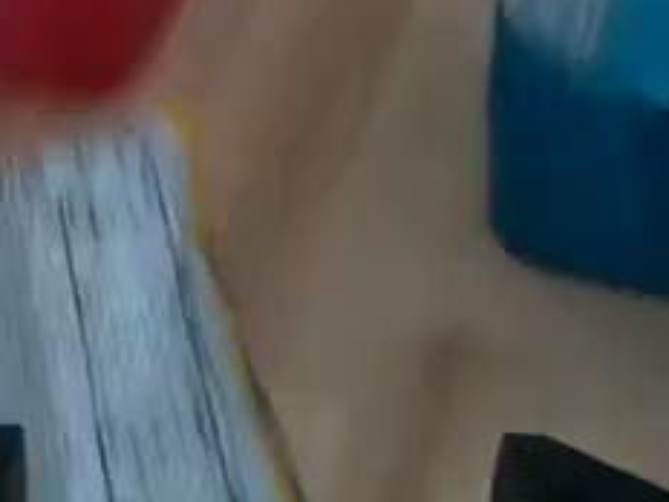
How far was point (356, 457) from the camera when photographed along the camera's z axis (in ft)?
0.703

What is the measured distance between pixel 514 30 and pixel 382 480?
9.9 centimetres

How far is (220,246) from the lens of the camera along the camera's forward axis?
246mm

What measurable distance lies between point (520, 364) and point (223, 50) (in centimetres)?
13.1

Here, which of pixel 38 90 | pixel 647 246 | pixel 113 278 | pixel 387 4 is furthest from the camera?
pixel 387 4

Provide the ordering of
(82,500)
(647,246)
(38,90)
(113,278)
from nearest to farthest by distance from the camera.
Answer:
(82,500) < (113,278) < (647,246) < (38,90)

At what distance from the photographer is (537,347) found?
0.756 feet

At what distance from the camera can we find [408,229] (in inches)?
9.82

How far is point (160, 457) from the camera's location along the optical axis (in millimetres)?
178

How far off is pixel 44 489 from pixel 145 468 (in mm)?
20

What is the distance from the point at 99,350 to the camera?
0.188 m

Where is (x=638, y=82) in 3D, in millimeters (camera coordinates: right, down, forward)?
(54, -30, 181)

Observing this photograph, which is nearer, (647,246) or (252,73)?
(647,246)

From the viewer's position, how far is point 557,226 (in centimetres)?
22.2

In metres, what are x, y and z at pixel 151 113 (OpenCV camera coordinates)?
(-0.055, -0.040, 0.273)

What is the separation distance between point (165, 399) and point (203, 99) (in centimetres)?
11.8

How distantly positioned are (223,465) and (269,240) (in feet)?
0.275

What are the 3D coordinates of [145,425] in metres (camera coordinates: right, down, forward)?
(-0.038, 0.035, 0.181)

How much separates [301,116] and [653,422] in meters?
0.123

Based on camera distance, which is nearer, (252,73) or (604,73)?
(604,73)

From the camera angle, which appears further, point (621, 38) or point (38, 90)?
point (38, 90)

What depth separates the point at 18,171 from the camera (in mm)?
210

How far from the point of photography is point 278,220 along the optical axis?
251 millimetres
